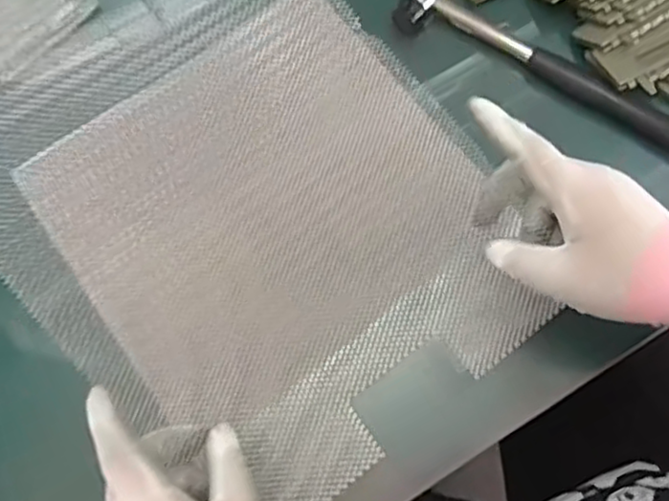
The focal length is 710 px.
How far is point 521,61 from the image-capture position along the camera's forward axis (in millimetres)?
529

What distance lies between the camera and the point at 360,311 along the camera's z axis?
1.530 ft

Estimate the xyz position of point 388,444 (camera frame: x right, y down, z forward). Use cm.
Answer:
(4.1, 14.5, 53.7)

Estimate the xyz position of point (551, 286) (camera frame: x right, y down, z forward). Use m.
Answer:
(0.122, 0.020, 0.388)

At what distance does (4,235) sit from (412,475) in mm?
321

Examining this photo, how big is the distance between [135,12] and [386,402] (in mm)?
337

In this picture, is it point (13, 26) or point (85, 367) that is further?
point (13, 26)

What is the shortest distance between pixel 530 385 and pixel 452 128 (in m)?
0.212

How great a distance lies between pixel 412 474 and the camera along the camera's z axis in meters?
0.533

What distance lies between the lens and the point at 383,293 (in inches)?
18.36

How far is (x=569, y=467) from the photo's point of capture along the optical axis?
0.668 m

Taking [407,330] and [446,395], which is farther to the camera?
[446,395]

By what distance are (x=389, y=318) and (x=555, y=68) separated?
22.7 centimetres

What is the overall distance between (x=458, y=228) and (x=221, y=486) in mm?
207

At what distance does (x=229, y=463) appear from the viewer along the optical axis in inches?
15.99

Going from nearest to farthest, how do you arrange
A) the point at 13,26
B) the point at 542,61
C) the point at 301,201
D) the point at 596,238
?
the point at 596,238, the point at 301,201, the point at 542,61, the point at 13,26

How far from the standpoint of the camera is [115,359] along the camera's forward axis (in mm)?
416

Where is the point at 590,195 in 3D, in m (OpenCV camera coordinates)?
(0.139, -0.030, 0.371)

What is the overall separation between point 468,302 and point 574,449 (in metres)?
0.292

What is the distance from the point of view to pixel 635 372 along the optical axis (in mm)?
639

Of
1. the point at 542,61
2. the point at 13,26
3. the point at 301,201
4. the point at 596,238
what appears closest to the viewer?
the point at 596,238

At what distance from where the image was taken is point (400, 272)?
0.464m

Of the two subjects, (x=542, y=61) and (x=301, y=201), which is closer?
(x=301, y=201)
